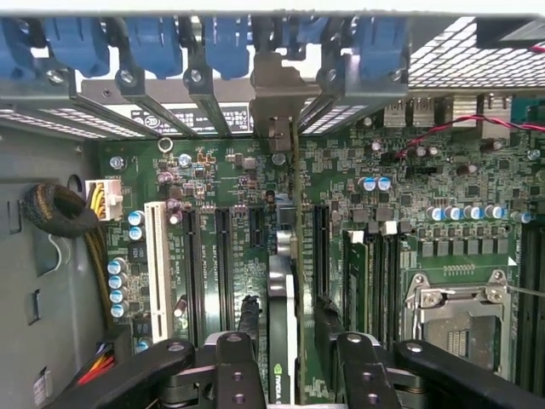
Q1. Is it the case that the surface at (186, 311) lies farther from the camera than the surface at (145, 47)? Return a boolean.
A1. True

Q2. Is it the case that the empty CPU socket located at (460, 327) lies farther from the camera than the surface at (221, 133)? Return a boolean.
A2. True

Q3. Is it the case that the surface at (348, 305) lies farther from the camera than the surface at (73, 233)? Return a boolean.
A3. True

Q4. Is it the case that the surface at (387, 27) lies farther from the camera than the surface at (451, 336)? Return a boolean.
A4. False

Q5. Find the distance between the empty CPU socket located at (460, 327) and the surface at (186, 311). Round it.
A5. Approximately 18 cm

